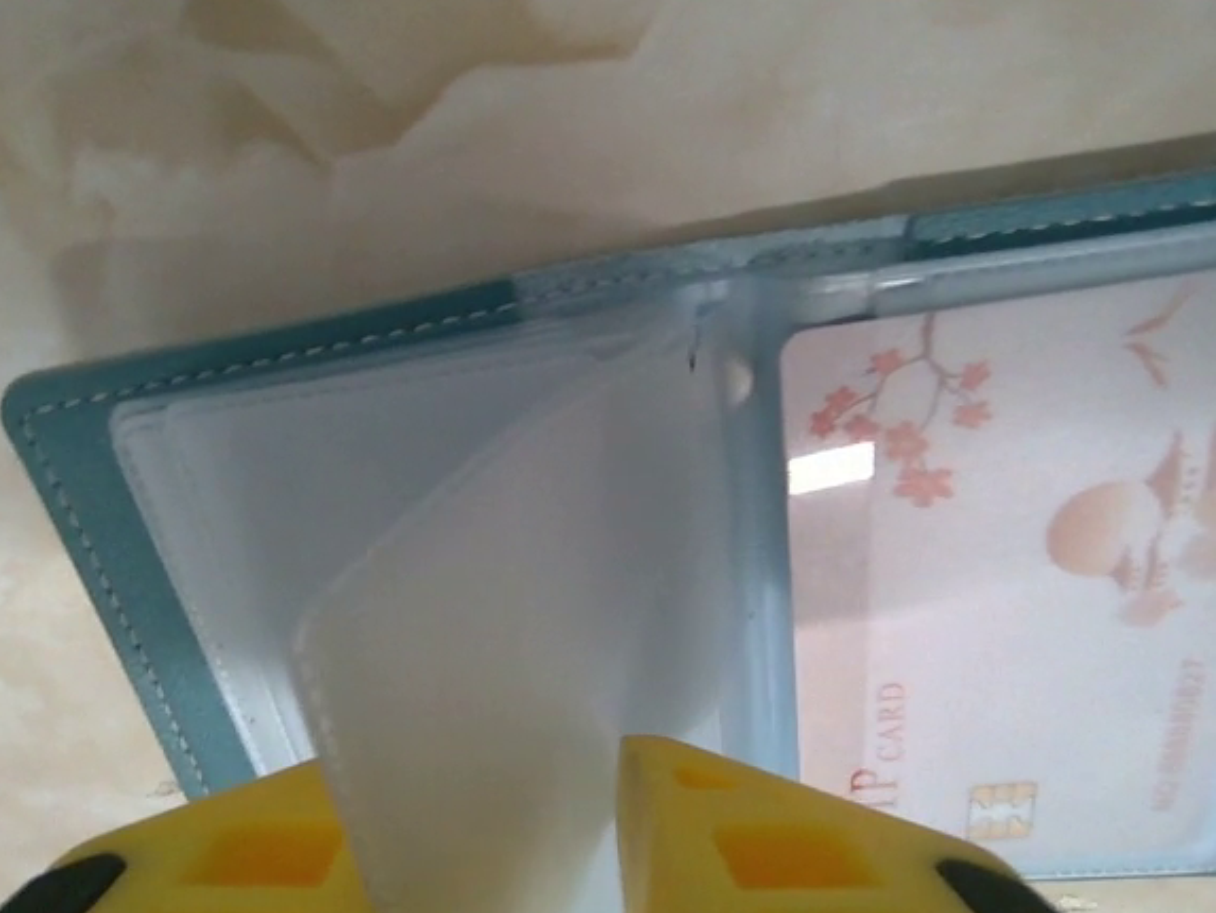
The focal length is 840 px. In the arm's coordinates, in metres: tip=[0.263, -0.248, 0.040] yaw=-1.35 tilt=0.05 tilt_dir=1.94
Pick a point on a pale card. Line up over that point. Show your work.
Pale card: pixel (1004, 589)
Spot straight below the gripper: (539, 622)
Error right in the image ≈ 0.057 m
Error up in the image ≈ 0.015 m
Image right, in the arm's axes = (cos(yaw), sin(yaw)) = (cos(-1.35), sin(-1.35)) = (0.219, -0.976)
Image up, in the arm's axes = (-sin(yaw), cos(yaw)) = (0.976, 0.219)
Move = error right × image right + error up × image up = 0.057 × (0.219, -0.976) + 0.015 × (0.976, 0.219) = (0.027, -0.052) m
Target = tip + move = (0.263, -0.248) + (0.027, -0.052) = (0.290, -0.300) m
Length of the move = √(0.027² + (-0.052)²) = 0.059 m
Lined up before the move (within 0.02 m)? 0.059 ≥ 0.02, so no
